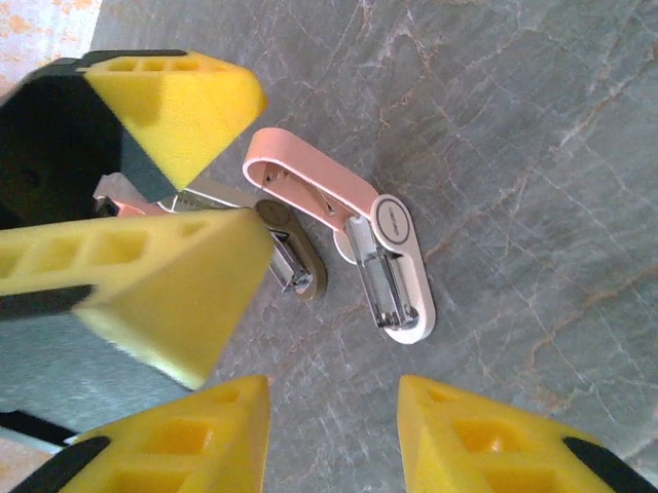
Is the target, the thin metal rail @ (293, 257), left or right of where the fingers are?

left

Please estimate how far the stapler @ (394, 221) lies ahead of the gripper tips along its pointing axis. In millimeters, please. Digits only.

94

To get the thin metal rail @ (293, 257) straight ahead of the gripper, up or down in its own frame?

down

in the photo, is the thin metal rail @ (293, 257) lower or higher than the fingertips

higher

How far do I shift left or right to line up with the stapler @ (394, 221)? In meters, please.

right by 0.026

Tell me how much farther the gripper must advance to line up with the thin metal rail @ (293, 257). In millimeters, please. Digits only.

137

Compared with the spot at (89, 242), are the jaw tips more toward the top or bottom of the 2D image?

bottom

